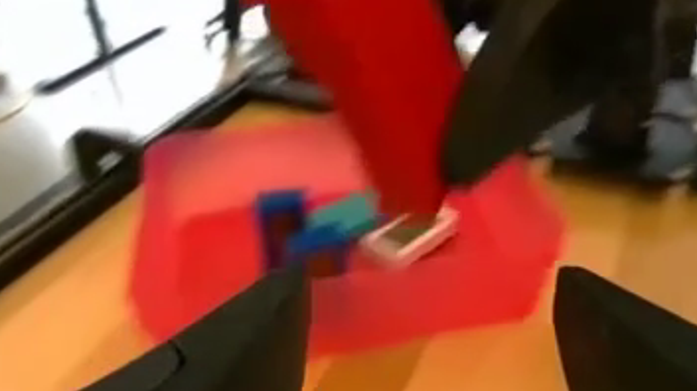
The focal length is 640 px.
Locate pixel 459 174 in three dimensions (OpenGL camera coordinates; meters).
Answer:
(0.023, 0.004, -0.133)

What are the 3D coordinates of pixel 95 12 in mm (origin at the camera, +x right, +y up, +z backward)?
(-1136, 824, -2893)

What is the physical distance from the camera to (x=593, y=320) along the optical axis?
0.089 m

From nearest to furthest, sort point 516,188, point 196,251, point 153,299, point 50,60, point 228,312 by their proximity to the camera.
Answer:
point 228,312
point 153,299
point 516,188
point 196,251
point 50,60

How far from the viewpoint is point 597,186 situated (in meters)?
0.510

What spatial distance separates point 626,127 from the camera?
49.6 centimetres

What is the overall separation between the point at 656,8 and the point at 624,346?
0.112 meters

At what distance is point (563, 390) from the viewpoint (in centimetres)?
35.7

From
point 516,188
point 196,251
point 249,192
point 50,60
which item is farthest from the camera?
point 50,60

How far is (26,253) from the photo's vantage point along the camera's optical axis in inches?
18.40

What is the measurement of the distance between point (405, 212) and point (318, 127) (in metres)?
0.376

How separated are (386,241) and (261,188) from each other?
126 millimetres

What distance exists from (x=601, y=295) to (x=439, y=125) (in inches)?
2.16

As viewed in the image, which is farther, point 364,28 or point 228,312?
point 364,28

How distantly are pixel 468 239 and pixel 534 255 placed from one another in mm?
102

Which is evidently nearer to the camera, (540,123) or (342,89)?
(342,89)

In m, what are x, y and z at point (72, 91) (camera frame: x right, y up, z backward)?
(-1.145, 0.432, -2.679)

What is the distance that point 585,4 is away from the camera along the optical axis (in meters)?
0.152

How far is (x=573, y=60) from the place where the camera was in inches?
6.17

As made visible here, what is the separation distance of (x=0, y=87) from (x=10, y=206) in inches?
37.14

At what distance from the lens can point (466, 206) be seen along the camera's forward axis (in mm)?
499

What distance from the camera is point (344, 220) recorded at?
18.29 inches

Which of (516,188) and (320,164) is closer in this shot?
(516,188)
